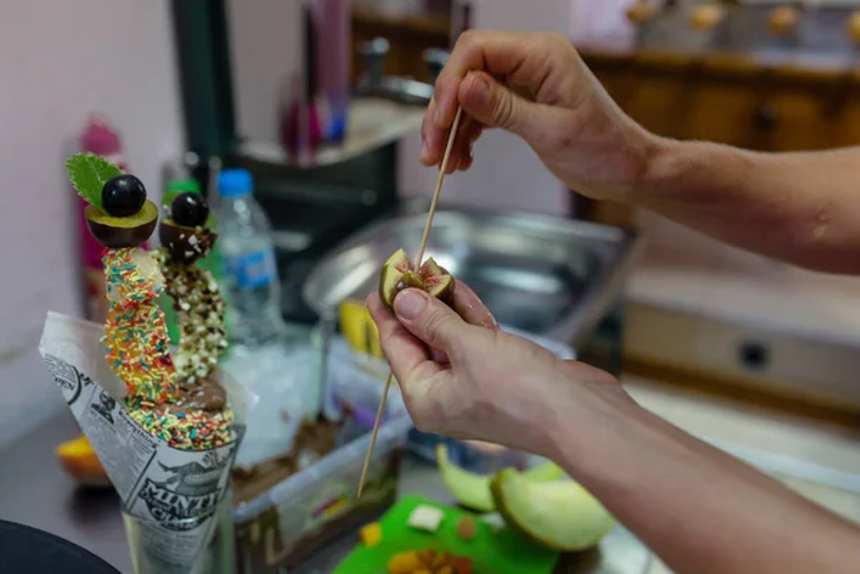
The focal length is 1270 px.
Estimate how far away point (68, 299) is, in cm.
118.0
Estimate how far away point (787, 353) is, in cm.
219.1
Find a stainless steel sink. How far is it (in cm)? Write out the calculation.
Position in the image: (496, 264)
Edge pixels: (321, 261), (625, 273)
Span in the image = sqrt((625 - 321)^2 + (273 - 261)^2) = 304 px
True span: about 38.1 cm
Distance = focal length * true span / span in the image = 1270 * 38.1 / 304 = 159.2 cm
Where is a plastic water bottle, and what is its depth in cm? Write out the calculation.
Position in the image: (248, 263)
Edge pixels: (234, 170), (260, 347)
Span in the image = sqrt((260 - 234)^2 + (347 - 170)^2) = 179 px
True span: about 18.3 cm
Distance = focal length * true span / span in the image = 1270 * 18.3 / 179 = 129.8 cm
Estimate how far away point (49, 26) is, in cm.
110.7
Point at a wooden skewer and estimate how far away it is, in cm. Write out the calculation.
Position in the image: (419, 263)
Edge pixels: (356, 498), (459, 108)
Span in the image = sqrt((459 - 356)^2 + (498 - 108)^2) = 403 px
True span: about 28.8 cm
Distance = focal length * true span / span in the image = 1270 * 28.8 / 403 = 90.8 cm
